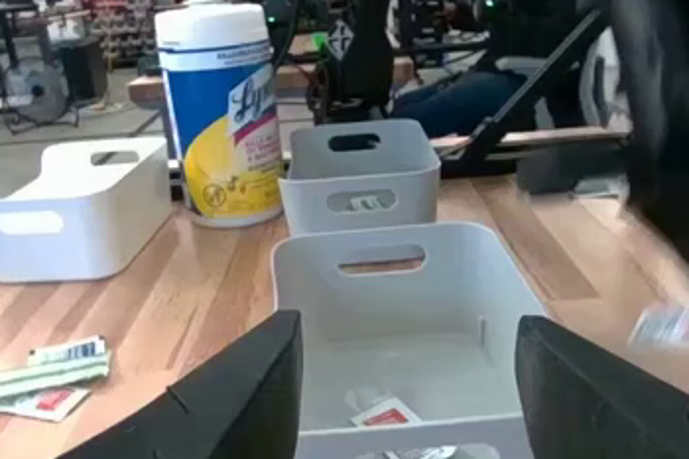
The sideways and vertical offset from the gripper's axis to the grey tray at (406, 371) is 0.017 m to the right and 0.169 m down.
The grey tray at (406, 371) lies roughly 0.317 m from the fingertips.
